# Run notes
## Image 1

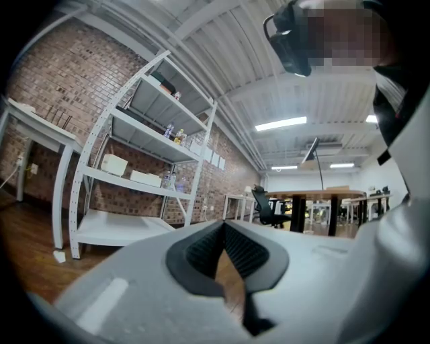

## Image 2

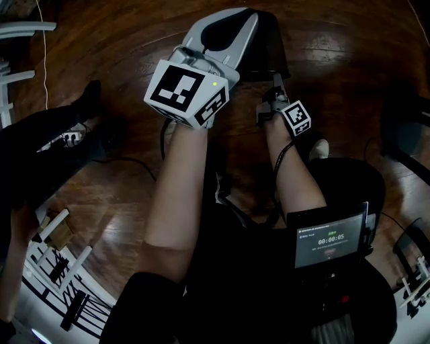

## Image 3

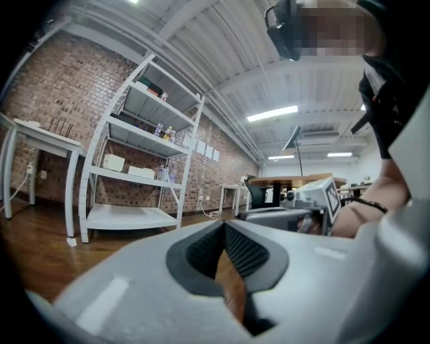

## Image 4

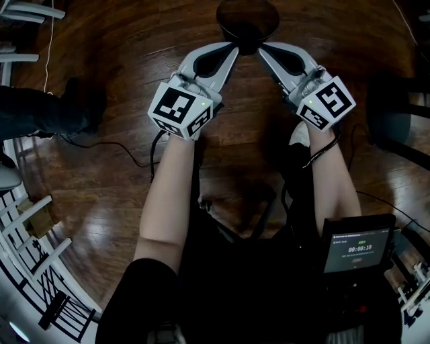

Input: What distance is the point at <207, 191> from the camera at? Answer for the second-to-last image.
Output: 2.17 m
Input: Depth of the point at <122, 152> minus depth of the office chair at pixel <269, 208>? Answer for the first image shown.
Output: -0.72 m
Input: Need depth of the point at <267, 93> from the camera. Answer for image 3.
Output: 1.83 m
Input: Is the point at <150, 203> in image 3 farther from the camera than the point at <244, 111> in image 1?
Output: no
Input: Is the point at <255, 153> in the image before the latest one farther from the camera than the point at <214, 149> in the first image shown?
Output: yes
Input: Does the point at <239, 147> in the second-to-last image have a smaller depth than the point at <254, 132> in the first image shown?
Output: no
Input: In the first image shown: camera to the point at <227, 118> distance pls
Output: 2.22 m
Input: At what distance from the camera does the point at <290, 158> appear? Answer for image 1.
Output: 3.43 m
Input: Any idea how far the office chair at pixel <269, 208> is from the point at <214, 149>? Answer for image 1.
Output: 1.59 m
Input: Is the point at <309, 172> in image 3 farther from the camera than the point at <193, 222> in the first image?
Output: yes
